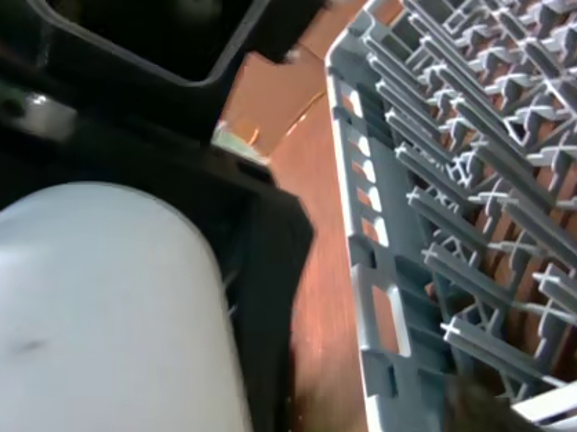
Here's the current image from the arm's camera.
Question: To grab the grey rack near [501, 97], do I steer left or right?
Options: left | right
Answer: right

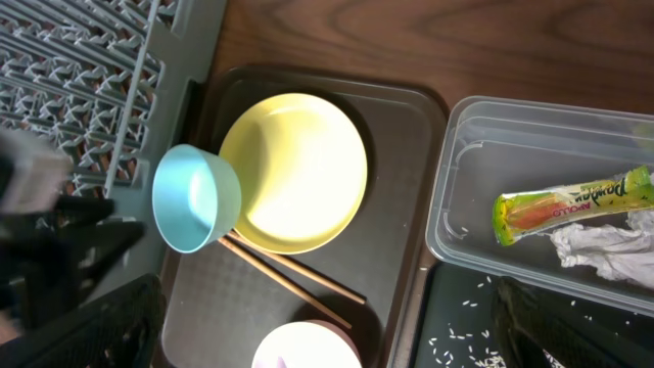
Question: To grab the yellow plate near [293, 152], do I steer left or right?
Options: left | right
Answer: left

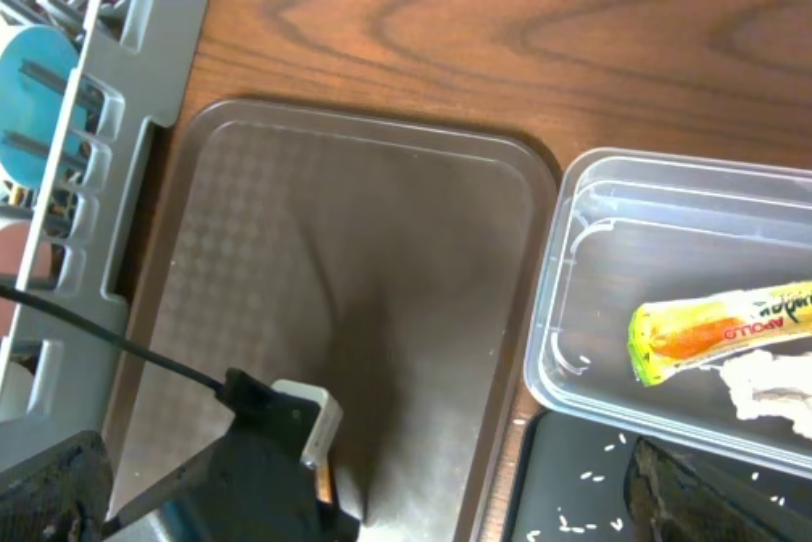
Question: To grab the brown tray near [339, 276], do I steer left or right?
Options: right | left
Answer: left

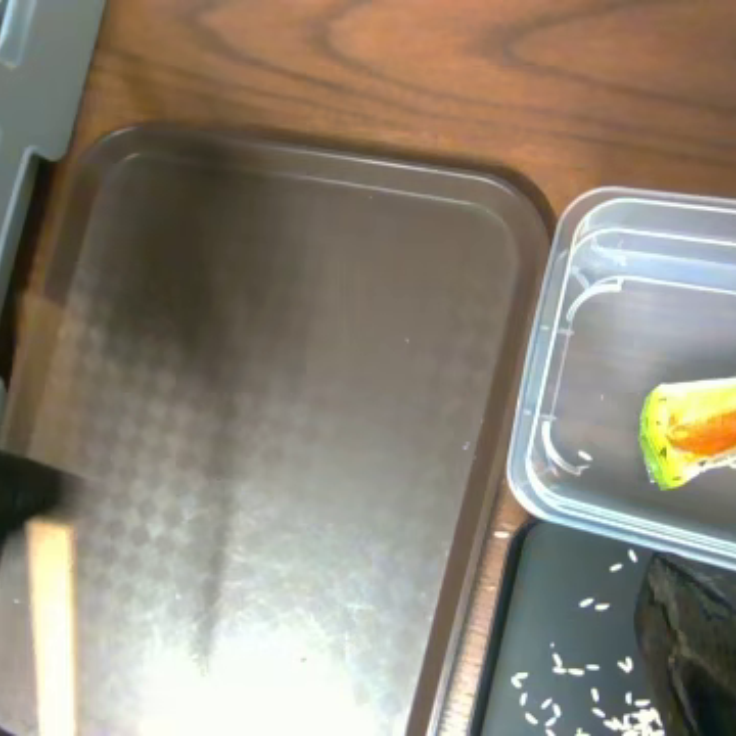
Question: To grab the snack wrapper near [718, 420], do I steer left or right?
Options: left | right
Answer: right

